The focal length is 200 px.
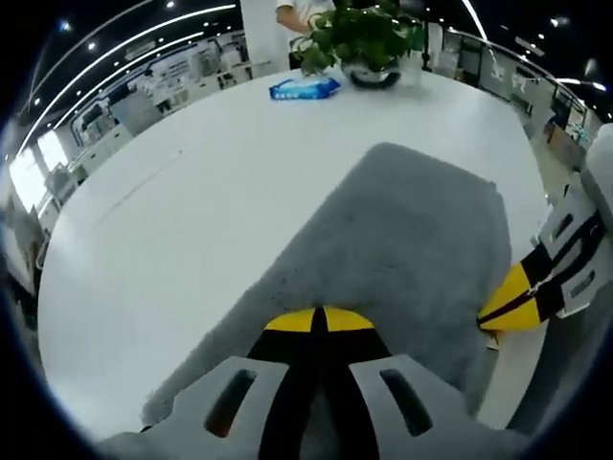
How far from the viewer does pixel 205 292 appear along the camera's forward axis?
14.2 centimetres

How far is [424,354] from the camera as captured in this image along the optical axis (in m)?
0.091

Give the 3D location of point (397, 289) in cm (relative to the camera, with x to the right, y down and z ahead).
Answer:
(5.5, 4.4, 12.2)

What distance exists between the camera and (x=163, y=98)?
1738 mm

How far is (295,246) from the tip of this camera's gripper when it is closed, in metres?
0.046

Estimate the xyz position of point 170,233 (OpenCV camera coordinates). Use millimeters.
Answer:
(-165, 12, 191)

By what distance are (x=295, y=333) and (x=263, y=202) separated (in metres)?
0.150

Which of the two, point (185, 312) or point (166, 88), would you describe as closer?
point (185, 312)

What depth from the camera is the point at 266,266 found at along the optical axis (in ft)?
0.510

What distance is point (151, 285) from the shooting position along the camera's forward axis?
14.7 centimetres

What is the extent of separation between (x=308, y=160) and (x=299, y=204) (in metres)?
0.082

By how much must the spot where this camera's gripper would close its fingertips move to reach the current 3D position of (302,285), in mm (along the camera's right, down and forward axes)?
(-6, -9, 8)

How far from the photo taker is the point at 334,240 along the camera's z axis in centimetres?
15.4

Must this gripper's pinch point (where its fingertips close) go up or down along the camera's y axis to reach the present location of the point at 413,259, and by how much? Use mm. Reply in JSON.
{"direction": "up", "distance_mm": 24}

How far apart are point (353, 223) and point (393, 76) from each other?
0.532 meters

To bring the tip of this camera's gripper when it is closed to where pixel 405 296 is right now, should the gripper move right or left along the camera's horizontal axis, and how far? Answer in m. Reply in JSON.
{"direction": "right", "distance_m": 0.062}

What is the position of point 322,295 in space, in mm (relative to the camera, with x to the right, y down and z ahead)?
(5, 47, 126)

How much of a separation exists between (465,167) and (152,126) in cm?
107.1

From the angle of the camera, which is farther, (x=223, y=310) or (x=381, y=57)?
(x=381, y=57)

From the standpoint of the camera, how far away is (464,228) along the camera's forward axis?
149 millimetres

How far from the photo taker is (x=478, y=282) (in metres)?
0.114

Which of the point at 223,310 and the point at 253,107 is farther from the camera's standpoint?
the point at 253,107

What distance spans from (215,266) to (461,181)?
286 mm

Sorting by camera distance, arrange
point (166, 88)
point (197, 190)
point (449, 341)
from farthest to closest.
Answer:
point (166, 88) → point (197, 190) → point (449, 341)

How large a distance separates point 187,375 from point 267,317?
0.083m

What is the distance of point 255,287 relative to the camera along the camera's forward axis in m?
0.136

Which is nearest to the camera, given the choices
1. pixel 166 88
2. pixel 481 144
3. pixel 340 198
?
pixel 340 198
